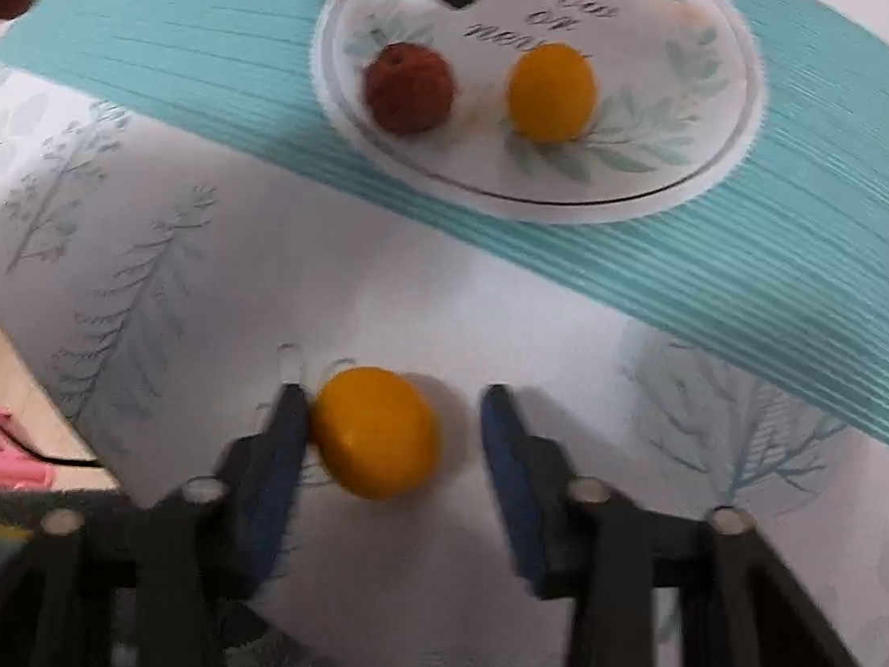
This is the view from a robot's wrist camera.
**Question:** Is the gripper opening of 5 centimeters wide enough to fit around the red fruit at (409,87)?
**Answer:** yes

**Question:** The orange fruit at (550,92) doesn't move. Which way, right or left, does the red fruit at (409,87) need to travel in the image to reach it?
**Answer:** right

